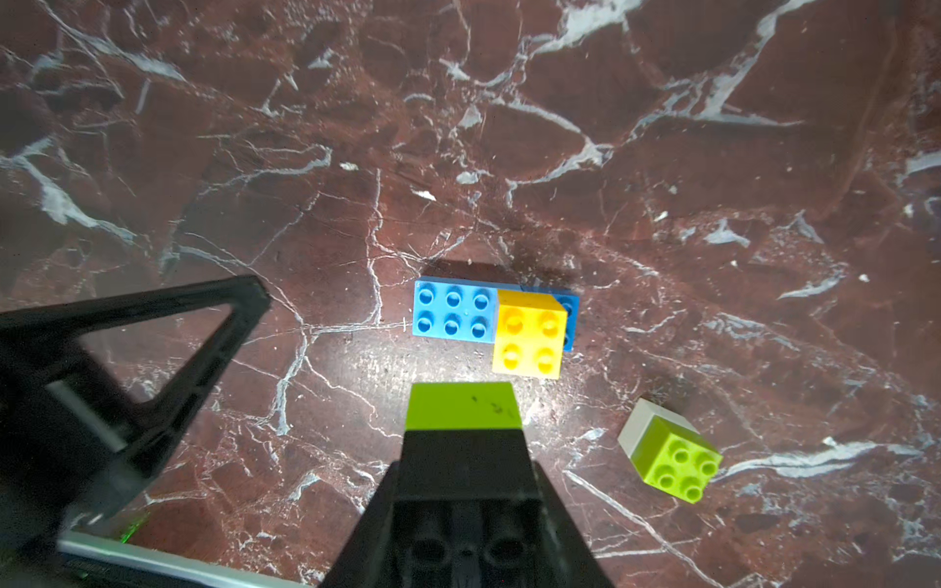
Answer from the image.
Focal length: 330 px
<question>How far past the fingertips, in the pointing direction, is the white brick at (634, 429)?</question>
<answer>9.0 centimeters</answer>
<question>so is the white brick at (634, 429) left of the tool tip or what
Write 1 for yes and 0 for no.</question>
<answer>0</answer>
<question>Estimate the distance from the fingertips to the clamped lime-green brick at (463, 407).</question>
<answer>1.9 centimeters</answer>
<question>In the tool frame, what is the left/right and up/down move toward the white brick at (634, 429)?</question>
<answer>right 10.8 centimeters, down 8.2 centimeters</answer>
